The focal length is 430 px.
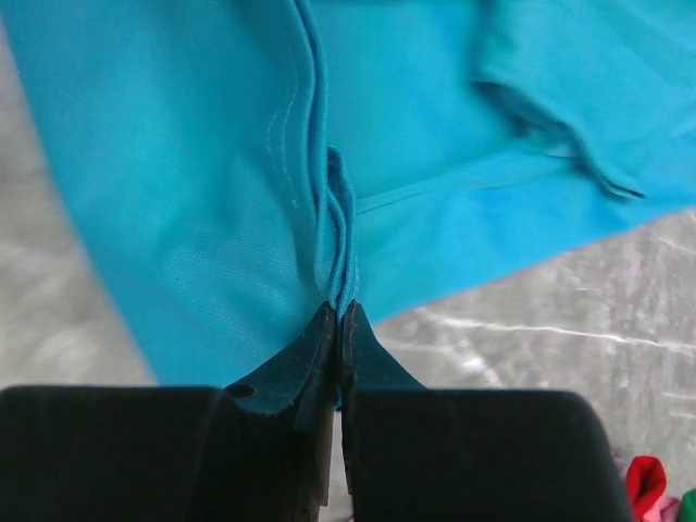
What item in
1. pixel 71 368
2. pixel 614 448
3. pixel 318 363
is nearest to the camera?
pixel 318 363

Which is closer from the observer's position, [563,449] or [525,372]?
[563,449]

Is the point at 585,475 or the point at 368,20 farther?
the point at 368,20

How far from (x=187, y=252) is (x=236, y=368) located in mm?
62

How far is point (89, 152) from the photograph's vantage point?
0.18 m

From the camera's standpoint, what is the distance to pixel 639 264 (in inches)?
11.91

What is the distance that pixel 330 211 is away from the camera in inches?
6.10

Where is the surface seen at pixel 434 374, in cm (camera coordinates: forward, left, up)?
(27.2, -4.9, -7.4)

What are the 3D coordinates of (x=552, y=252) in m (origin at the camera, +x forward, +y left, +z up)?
(0.275, -0.127, 0.004)

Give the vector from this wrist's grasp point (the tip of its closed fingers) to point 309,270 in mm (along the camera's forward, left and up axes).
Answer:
(50, 17, 13)

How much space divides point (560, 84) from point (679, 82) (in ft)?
0.31

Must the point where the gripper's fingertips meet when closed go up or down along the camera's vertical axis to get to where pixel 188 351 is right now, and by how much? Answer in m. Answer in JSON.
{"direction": "down", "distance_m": 0.027}

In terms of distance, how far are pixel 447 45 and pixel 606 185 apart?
132 millimetres

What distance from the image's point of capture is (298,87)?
0.18 metres

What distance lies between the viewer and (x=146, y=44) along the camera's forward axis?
177 millimetres

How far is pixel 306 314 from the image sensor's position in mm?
202

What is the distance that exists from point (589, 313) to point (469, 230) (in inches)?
4.89

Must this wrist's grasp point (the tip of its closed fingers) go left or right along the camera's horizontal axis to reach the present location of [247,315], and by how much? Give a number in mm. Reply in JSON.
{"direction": "left", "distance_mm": 46}

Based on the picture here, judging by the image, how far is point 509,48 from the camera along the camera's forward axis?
0.21 metres

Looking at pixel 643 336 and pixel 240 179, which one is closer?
pixel 240 179

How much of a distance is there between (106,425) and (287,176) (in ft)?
0.52

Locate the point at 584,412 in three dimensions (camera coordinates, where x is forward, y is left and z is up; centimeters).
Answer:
(3.3, -1.8, -1.2)

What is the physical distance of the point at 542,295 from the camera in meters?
0.28

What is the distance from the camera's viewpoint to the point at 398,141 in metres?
0.22

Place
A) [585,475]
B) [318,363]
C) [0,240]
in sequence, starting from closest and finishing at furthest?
[585,475], [318,363], [0,240]

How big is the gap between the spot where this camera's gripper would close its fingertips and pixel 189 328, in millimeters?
94

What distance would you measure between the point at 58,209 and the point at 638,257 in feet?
1.15
